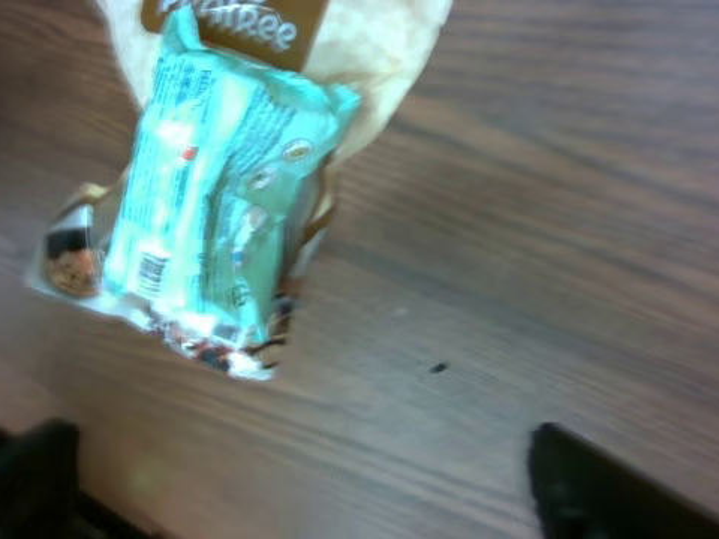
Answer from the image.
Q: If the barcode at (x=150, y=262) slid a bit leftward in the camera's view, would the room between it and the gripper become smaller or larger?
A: Larger.
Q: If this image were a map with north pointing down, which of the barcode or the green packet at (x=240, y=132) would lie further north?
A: The barcode.
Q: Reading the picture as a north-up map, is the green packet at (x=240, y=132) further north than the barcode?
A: Yes.
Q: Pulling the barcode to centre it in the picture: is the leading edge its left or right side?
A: Right.
